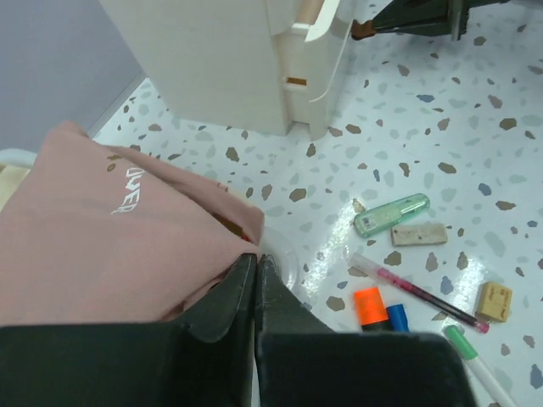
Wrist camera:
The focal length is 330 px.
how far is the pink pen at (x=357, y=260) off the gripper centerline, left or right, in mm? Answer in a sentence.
Compared with the fingertips, the pink pen at (x=357, y=260) sits off to the side by 93 mm to the right.

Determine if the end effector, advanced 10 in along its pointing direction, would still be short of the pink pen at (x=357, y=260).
no

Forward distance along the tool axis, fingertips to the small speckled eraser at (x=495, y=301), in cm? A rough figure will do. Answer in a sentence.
Moving straight along its axis, the tool tip reaches the level of the small speckled eraser at (x=495, y=301) after 6 cm.

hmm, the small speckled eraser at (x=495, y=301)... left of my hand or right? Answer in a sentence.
For alignment with the small speckled eraser at (x=495, y=301), the direction of travel is right.

